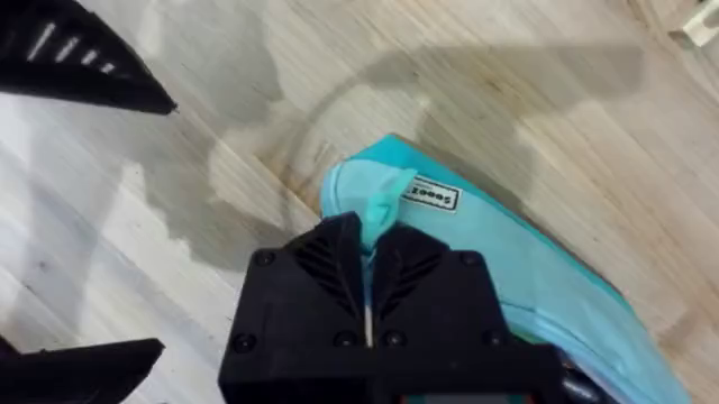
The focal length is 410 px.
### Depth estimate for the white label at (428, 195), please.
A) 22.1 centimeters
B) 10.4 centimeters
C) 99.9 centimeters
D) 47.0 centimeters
A) 22.1 centimeters

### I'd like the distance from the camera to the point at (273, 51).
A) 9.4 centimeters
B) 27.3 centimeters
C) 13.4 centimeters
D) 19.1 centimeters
B) 27.3 centimeters

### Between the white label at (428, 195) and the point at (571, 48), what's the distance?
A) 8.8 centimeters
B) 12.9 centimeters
B) 12.9 centimeters

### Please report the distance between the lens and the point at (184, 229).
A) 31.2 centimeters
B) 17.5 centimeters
A) 31.2 centimeters

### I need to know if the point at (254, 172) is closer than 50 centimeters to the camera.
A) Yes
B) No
A) Yes

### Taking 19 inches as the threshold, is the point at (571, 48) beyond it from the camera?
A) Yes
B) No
B) No

